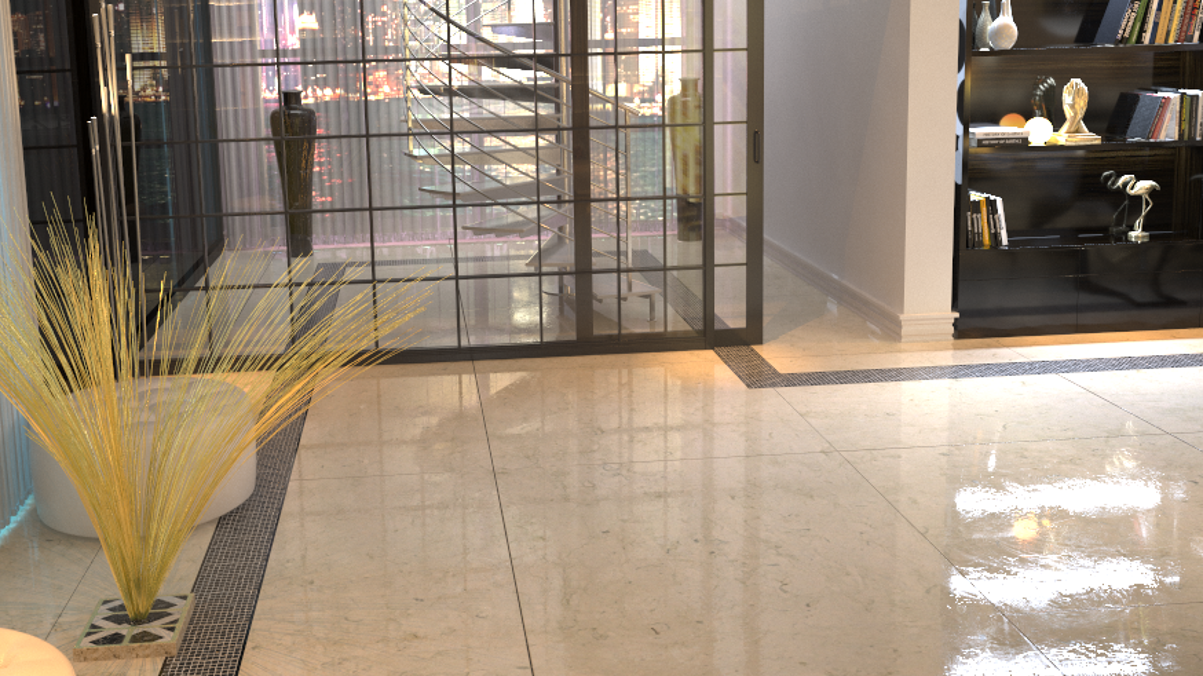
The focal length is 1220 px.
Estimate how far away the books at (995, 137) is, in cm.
593.7
